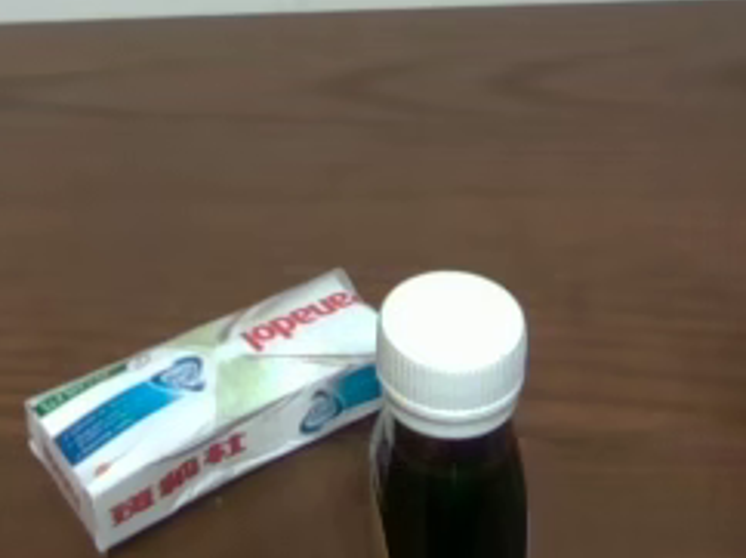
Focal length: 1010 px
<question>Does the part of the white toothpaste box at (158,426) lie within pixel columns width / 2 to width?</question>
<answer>no</answer>
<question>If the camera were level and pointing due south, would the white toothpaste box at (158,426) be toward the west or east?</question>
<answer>east</answer>
